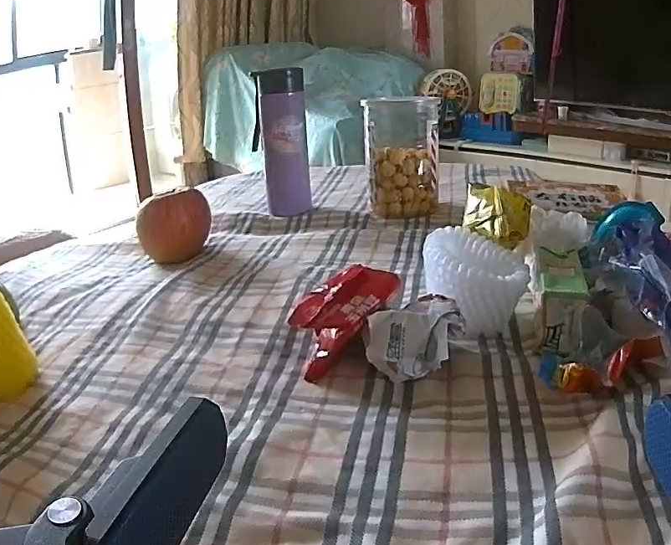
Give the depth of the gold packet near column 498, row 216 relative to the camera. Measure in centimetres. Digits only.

36.9

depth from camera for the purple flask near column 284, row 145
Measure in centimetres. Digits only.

66.7

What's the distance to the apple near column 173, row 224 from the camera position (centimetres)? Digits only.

56.2

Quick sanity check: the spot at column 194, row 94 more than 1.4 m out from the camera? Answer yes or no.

yes

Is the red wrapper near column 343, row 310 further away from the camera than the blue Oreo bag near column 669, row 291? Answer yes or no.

yes

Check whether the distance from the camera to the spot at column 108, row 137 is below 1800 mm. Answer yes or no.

no

